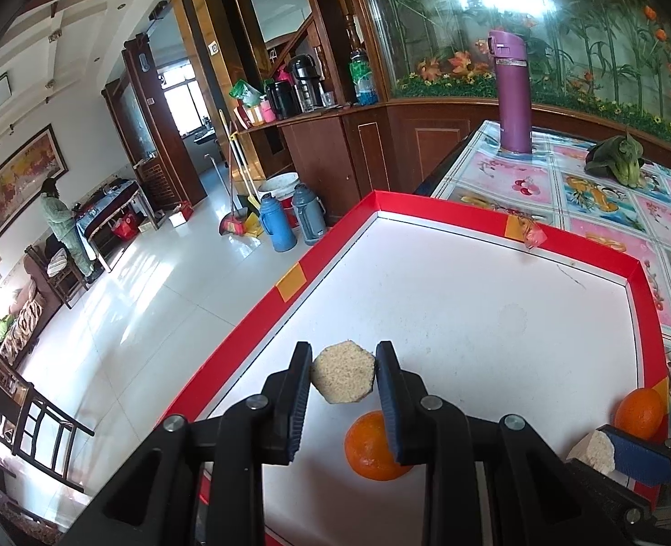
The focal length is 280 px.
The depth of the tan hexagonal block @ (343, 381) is 10 centimetres.
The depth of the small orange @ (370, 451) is 9 centimetres.
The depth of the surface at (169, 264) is 206 centimetres.
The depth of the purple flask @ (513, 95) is 32 centimetres.
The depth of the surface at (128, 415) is 99 centimetres.
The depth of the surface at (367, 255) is 23 centimetres.
